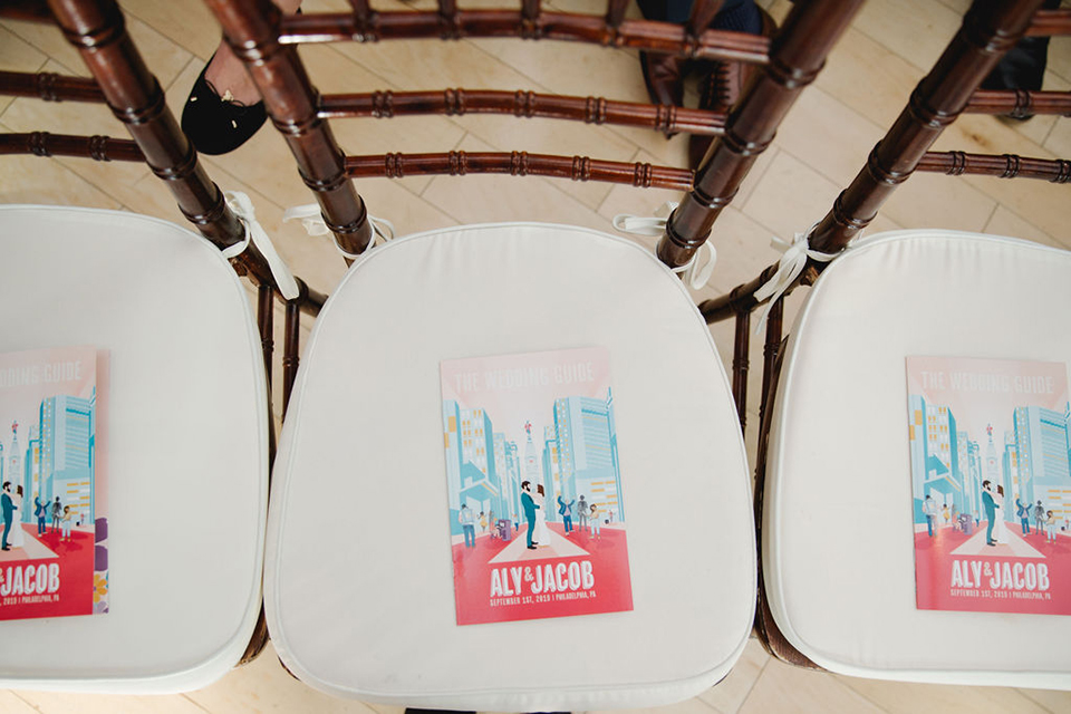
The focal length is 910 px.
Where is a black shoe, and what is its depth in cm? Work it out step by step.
Position in the image: (219, 118)
Opposite edges: (185, 105), (254, 133)
Apparent size = √((254 - 185)² + (133 - 105)²) = 74 px
Real size ≈ 9.4 cm
Depth = focal length · real size / apparent size = 910 · 9.4 / 74 = 115.6 cm
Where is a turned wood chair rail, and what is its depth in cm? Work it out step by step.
Position in the image: (527, 30)
Opposite edges: (282, 20), (768, 40)
Apparent size = √((768 - 282)² + (40 - 20)²) = 486 px
Real size ≈ 31.2 cm
Depth = focal length · real size / apparent size = 910 · 31.2 / 486 = 58.4 cm
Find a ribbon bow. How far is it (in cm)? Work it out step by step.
Position in the image: (321, 228)
Opposite edges: (282, 214), (393, 239)
Apparent size = √((393 - 282)² + (239 - 214)²) = 114 px
Real size ≈ 9.8 cm
Depth = focal length · real size / apparent size = 910 · 9.8 / 114 = 78.2 cm
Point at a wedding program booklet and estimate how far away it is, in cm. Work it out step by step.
Position in the image: (534, 485)
Opposite edges: (523, 354), (543, 617)
Apparent size = √((543 - 523)² + (617 - 354)²) = 264 px
Real size ≈ 20.6 cm
Depth = focal length · real size / apparent size = 910 · 20.6 / 264 = 71.0 cm
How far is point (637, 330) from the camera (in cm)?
73.8
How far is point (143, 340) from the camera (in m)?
0.731
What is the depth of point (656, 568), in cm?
69.9
